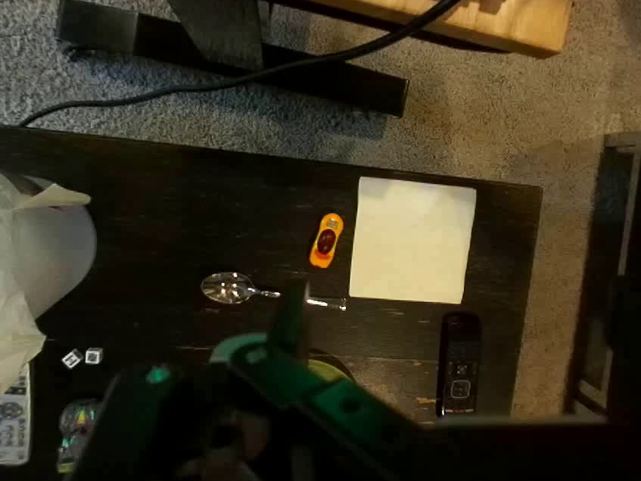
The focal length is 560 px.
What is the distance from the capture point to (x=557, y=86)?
3.874 ft

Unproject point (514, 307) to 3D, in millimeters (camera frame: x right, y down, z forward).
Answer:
(283, 98, 792)

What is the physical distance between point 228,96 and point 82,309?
1.790ft

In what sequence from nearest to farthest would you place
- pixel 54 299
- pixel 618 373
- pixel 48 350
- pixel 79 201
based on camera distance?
pixel 79 201 < pixel 54 299 < pixel 48 350 < pixel 618 373

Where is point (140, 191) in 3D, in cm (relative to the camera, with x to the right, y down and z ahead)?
(-23.3, -6.4, 73.8)

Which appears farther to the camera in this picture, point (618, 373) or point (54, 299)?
point (618, 373)

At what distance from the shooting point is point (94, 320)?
0.744m

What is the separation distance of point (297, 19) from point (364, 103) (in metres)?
0.238

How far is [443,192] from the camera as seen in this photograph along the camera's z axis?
0.767 metres

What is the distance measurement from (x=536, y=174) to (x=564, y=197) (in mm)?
85

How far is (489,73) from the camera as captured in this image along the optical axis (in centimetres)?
116.5

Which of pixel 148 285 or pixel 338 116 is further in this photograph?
pixel 338 116

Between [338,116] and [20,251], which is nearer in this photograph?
[20,251]

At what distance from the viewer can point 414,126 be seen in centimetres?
116.3

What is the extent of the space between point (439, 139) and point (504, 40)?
743mm

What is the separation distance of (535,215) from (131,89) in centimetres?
79.0

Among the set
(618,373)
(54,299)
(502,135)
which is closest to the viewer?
(54,299)

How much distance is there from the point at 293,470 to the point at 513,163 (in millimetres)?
1193

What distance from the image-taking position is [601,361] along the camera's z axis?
1151 millimetres

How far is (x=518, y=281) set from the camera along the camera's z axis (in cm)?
78.9

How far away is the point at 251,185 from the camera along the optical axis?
2.456ft

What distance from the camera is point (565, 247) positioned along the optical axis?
1223mm

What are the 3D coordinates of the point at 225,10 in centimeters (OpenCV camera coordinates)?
(-10.2, -24.9, 60.9)
